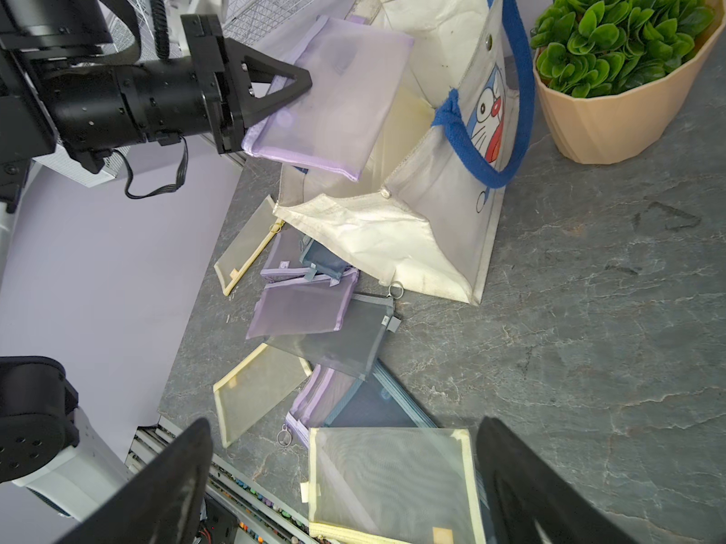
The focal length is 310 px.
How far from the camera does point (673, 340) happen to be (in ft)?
1.00

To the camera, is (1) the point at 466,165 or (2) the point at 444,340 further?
(2) the point at 444,340

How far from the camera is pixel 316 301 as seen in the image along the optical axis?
0.51 metres

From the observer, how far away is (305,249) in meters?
0.58

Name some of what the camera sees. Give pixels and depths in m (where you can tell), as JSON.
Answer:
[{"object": "pouch", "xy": [329, 107], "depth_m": 0.261}, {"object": "bag", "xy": [399, 244]}]

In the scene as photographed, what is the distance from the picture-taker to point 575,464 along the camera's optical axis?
0.31 m

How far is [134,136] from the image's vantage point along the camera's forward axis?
20.8 cm

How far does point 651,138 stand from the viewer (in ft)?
1.14

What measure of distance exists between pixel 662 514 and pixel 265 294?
1.851 ft

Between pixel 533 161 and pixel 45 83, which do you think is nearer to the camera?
pixel 45 83

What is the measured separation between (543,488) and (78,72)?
1.008 feet

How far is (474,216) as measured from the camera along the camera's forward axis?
35.2 centimetres

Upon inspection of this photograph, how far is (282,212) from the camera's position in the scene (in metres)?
0.31

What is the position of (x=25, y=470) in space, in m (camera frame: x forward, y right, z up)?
(0.248, -0.292, -0.160)

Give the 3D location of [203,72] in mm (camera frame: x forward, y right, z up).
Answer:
(202, -111, 130)

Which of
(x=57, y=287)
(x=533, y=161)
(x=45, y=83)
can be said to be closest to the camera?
(x=45, y=83)

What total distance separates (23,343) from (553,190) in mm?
927

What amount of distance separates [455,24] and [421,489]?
0.50 m
